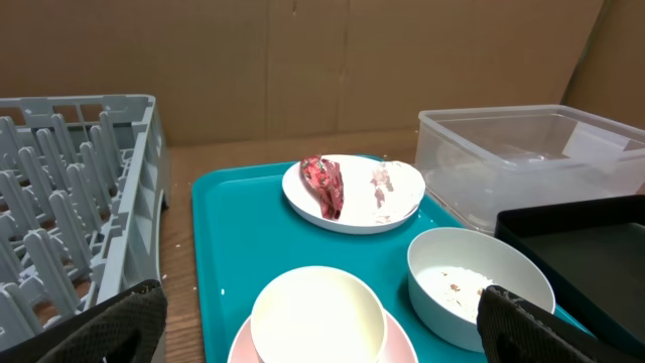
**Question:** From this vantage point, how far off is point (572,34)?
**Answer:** Maybe 77.8 cm.

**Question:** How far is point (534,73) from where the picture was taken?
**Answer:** The camera is 79.6 cm from point (534,73).

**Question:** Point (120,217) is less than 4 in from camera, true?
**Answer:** no

